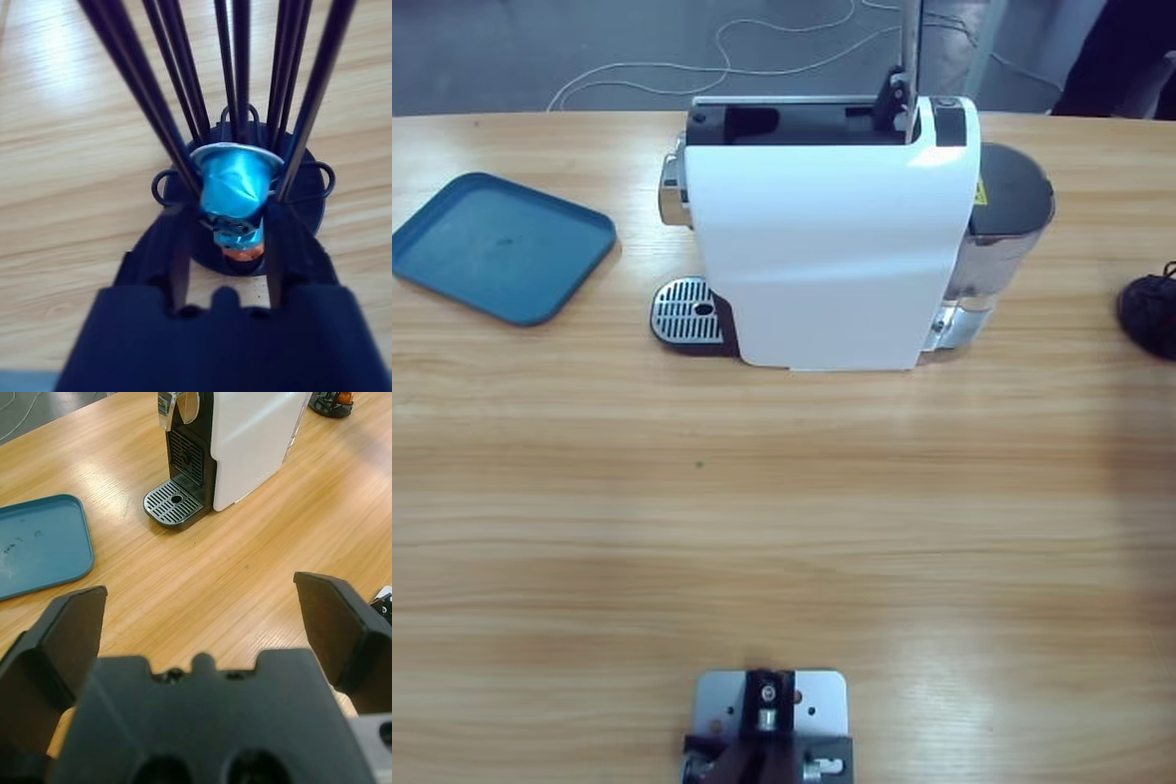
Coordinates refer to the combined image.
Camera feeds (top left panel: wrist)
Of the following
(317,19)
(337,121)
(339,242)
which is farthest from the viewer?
(317,19)

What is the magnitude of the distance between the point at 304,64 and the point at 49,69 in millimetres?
209

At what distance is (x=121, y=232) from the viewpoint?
0.214 meters

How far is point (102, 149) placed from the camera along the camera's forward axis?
23.7 centimetres

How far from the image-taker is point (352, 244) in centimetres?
18.4

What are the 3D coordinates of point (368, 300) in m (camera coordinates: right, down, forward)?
(0.109, 0.066, 0.172)

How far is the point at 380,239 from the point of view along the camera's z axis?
0.596 ft

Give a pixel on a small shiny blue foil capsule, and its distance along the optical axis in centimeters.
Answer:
[237,182], 9.7 centimeters

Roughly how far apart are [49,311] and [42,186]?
91 millimetres

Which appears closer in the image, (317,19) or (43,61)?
(317,19)

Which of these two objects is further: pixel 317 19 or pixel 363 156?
pixel 317 19

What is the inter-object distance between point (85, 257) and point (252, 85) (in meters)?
0.177

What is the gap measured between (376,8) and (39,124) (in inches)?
11.24

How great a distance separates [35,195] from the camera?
23.4 cm

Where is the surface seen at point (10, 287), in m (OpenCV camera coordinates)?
(-0.129, 0.064, 0.216)

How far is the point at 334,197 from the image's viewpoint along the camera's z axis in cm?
19.5

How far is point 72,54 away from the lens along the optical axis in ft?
0.883

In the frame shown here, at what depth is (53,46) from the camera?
275 mm
